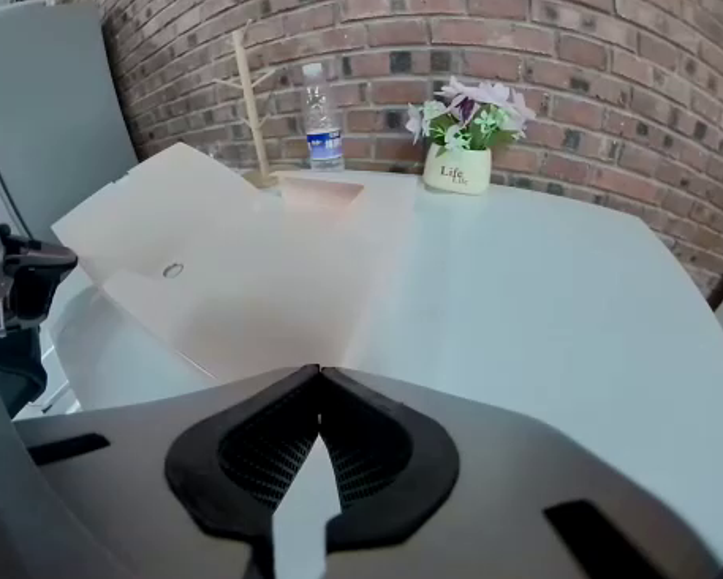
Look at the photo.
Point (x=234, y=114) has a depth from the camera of 47.5 cm.
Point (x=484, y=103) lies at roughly 28.0 cm from the camera.
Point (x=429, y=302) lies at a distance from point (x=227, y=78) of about 70.3 cm.
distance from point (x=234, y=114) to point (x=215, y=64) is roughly 15.3 cm
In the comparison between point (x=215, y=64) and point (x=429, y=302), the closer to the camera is point (x=429, y=302).
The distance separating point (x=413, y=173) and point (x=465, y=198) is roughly 15.9 cm.
